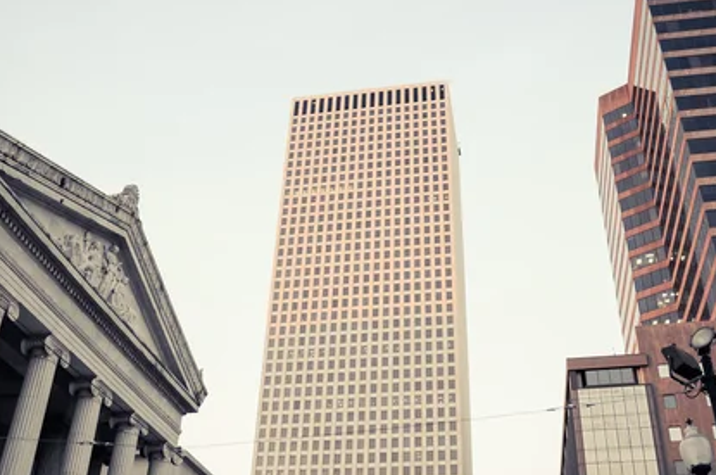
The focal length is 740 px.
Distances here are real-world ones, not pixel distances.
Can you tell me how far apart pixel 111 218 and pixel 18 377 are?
959 cm

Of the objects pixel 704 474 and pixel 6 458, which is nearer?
pixel 704 474

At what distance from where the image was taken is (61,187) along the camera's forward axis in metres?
32.8

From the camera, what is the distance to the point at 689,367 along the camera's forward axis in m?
13.9

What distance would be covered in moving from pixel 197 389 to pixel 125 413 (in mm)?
8222

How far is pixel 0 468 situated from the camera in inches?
1164

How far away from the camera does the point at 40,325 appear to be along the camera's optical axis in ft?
103

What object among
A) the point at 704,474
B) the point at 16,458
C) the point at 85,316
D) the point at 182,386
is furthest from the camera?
the point at 182,386

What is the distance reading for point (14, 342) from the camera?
114ft

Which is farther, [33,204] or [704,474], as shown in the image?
[33,204]

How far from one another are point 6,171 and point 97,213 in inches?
259

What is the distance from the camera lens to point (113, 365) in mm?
36665

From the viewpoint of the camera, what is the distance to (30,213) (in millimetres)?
30448

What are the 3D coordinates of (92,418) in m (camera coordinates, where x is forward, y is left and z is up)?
(34.80, 12.60, -8.59)

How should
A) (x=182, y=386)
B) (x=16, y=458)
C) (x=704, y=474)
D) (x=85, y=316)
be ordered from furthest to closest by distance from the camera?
(x=182, y=386) > (x=85, y=316) > (x=16, y=458) > (x=704, y=474)

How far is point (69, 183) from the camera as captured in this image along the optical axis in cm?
3389

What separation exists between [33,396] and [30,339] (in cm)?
244

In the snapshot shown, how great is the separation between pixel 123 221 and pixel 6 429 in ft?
41.5

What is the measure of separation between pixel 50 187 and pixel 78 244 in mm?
3587

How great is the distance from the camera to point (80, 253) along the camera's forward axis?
34539 millimetres

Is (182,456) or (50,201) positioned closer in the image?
(50,201)

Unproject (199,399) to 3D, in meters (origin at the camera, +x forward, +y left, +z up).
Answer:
(46.34, 10.03, -10.25)

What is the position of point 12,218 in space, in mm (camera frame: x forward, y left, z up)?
(29321, 13747, 751)
